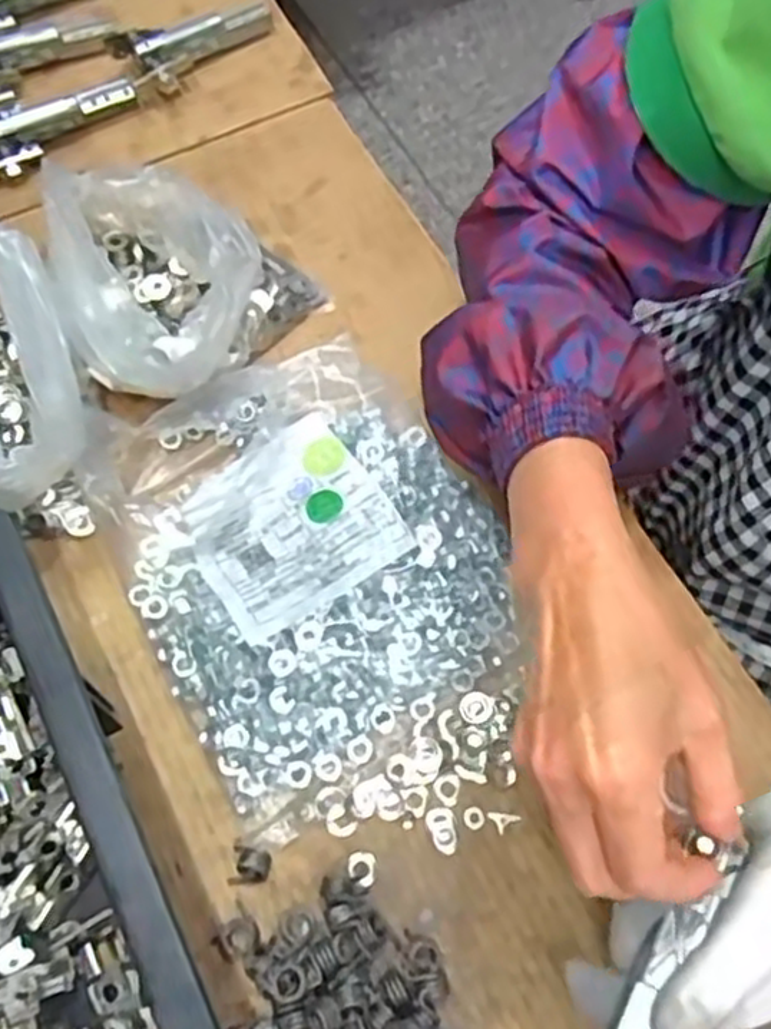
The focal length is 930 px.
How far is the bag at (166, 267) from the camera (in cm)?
53.4
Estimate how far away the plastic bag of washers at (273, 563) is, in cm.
47.8
